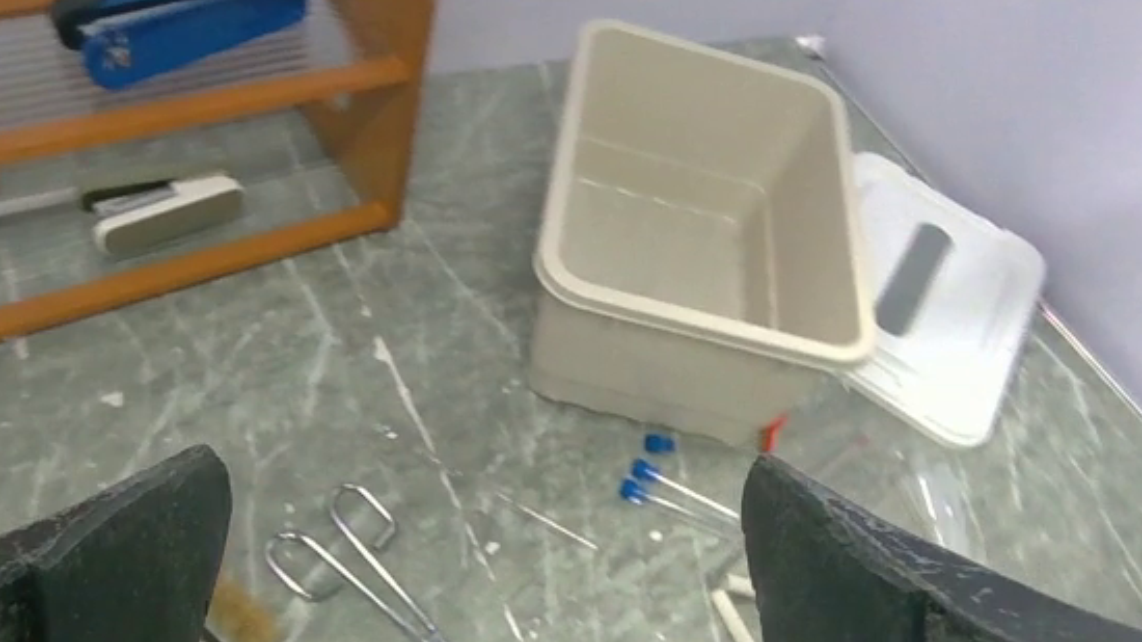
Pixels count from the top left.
the beige bin - width	8.4 in.
farther target (the tan bristle brush located at x=243, y=620, the beige bin)	The beige bin.
